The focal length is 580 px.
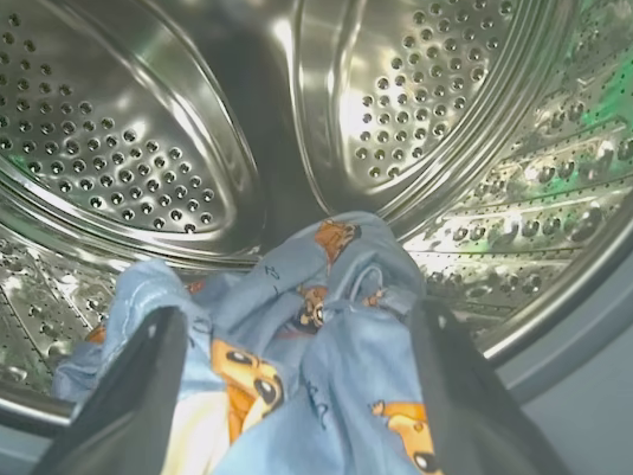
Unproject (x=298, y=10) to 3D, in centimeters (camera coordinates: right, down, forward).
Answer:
(-1.3, -16.3, 40.9)

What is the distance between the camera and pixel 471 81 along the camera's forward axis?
452 millimetres

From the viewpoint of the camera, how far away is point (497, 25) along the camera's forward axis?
434 mm

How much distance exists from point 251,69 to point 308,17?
56 millimetres

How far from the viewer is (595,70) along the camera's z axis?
0.382 metres

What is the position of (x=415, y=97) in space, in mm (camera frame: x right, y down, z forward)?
(78, -110, 455)

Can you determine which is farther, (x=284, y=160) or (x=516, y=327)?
(x=284, y=160)

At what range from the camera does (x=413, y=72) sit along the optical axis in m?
0.446

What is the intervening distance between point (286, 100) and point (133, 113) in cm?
11.8

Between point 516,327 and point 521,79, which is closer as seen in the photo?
point 516,327

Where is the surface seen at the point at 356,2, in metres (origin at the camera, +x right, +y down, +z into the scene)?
(0.029, -0.170, 0.414)

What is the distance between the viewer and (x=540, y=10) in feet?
1.373

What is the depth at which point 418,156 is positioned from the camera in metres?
0.474

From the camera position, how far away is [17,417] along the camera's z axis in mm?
221

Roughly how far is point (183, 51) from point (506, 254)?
10.63 inches

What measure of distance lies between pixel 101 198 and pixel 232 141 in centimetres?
11.5

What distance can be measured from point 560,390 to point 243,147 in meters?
0.320

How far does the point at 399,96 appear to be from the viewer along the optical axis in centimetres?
45.4

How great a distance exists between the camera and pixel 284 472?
146 mm

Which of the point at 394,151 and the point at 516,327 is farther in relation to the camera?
the point at 394,151

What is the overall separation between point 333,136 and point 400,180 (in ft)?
0.222
